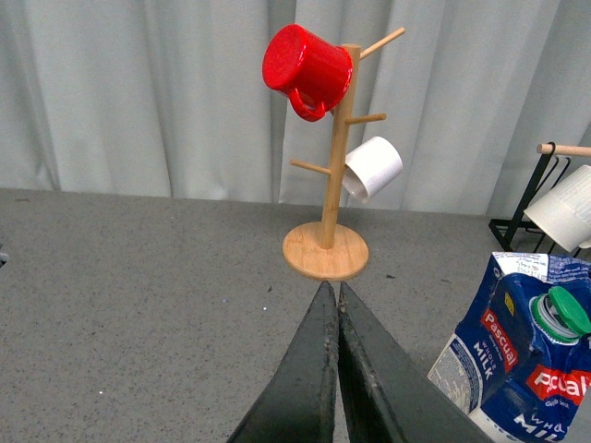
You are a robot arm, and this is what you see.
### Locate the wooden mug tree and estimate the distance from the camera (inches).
<331, 185>, 19.3 inches

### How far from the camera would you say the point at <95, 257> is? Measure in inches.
approx. 20.7 inches

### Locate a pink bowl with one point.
not in this picture

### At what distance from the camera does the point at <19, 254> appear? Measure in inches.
approx. 20.6 inches

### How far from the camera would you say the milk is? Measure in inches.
approx. 8.7 inches

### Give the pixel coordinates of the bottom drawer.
no bottom drawer in this image

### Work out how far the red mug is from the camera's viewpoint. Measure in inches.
approx. 13.9 inches

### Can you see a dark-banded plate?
no

